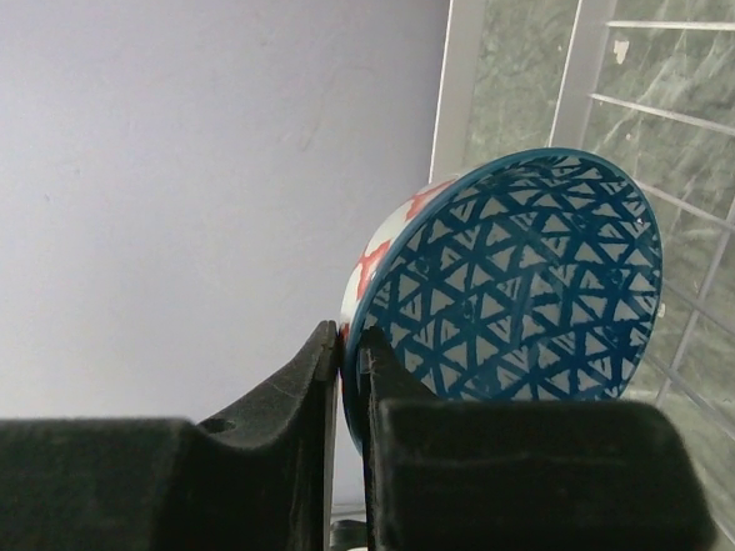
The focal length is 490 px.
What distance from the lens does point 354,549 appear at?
18.38 inches

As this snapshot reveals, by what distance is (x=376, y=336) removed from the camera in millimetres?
129

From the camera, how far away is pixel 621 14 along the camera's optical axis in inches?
9.76

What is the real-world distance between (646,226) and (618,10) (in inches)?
5.70

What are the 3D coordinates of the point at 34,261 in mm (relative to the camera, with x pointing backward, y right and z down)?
(-609, -413, -17)

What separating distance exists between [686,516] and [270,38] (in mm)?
592

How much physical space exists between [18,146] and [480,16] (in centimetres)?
51.4

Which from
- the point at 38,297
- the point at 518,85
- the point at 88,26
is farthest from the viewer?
the point at 38,297

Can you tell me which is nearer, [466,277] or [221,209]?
[466,277]

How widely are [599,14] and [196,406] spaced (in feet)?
2.273

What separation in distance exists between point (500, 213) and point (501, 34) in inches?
11.03

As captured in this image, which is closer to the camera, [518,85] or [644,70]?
[644,70]

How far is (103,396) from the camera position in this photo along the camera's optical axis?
705 millimetres

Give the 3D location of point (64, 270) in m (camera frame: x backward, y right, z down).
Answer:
(-0.619, -0.381, -0.006)

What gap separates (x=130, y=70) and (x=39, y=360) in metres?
0.409

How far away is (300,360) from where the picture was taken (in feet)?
0.362

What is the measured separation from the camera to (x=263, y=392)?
9.2 cm

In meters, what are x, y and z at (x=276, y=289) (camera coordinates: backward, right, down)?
(-0.668, -0.122, 0.019)

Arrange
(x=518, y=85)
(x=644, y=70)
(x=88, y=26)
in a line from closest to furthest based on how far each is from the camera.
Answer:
(x=644, y=70), (x=518, y=85), (x=88, y=26)

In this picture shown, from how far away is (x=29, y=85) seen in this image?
528mm

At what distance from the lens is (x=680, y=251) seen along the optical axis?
213mm

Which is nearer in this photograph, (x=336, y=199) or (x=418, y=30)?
(x=418, y=30)

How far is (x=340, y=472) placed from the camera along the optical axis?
795 millimetres
